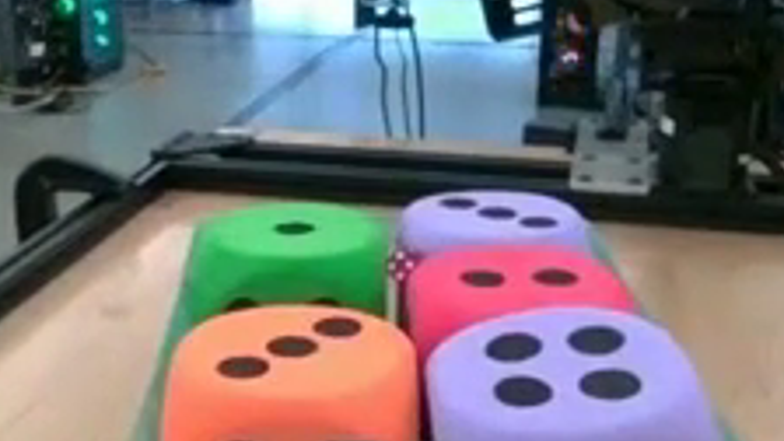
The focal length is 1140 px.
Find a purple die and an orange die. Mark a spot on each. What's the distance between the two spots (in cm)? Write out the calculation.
Purple die: pixel (568, 400), depth ~ 32.6 cm
Orange die: pixel (288, 376), depth ~ 35.3 cm
Difference across the image ~ 8.0 cm
Depth difference = 35.3 - 32.6 = 2.7 cm
Straight-line distance = sqrt(difference across the image**2 + depth difference**2) = sqrt(8.0**2 + 2.7**2) = 8.4 cm
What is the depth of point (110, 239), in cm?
72.2
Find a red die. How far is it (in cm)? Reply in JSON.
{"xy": [474, 285], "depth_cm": 42.5}
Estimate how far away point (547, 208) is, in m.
0.505
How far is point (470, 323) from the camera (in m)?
0.399
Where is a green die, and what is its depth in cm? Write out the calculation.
Pixel: (281, 253)
Opposite edges: (188, 266), (387, 255)
Size in the image = sqrt((387 - 188)**2 + (266 - 255)**2) = 199 px
True size ~ 8.2 cm
Distance = focal length * true size / size in the image = 1140 * 8.2 / 199 = 47.0 cm
